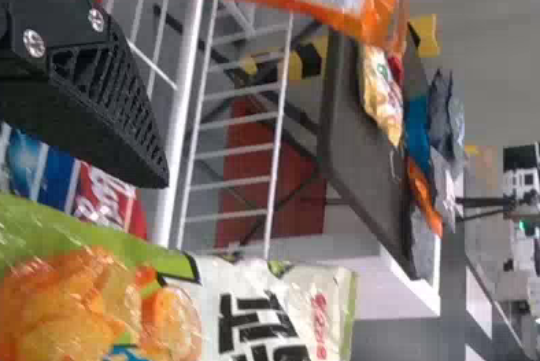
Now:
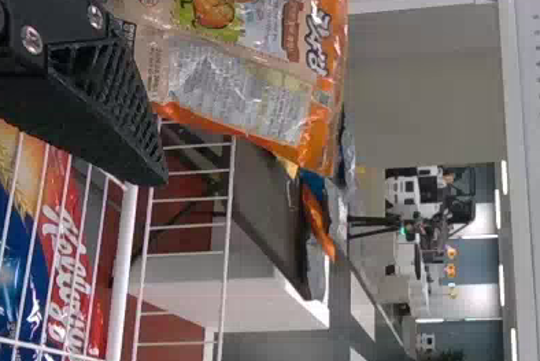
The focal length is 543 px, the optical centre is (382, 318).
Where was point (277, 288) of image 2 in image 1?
[384, 269]
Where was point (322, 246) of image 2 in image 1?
[428, 219]
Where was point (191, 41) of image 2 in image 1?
out of view
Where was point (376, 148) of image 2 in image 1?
[489, 125]
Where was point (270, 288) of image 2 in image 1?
[377, 269]
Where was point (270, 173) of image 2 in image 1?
[372, 140]
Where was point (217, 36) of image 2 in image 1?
out of view
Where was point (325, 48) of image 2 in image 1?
out of view
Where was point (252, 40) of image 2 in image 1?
out of view
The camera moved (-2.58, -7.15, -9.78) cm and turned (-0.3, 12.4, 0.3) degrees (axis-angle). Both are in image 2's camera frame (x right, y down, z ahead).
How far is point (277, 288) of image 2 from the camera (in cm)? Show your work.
In image 1: (384, 269)
Lens distortion: small
With the camera's turn undone = (384, 269) rotated by (0.3, -12.4, -0.3) degrees = (264, 265)
Parallax in y = 265 - 288 = -23 px
Pixels from centre = 265 - 318 = -53 px
Depth = (focal length · move down - pixels from centre · move ahead) / parallax = (543 · (-7.15) - (-53) · (-9.78)) / (-23) = (-3882.45 - 518.34) / (-23) = -4400.79 / (-23) = 191.3 cm
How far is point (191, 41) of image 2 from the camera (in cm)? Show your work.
In image 1: out of view, so can't triangulate
Estimated depth ≈ 41.2 cm
